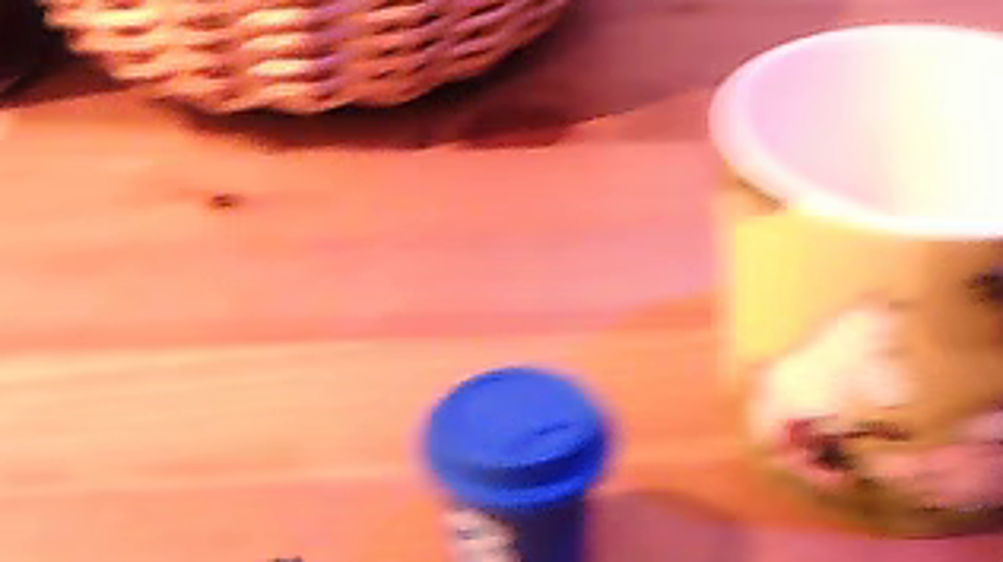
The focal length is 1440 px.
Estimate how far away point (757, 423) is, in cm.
30.1
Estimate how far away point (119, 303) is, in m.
0.366
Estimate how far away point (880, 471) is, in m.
0.285
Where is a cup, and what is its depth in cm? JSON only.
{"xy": [934, 185], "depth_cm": 31.4}
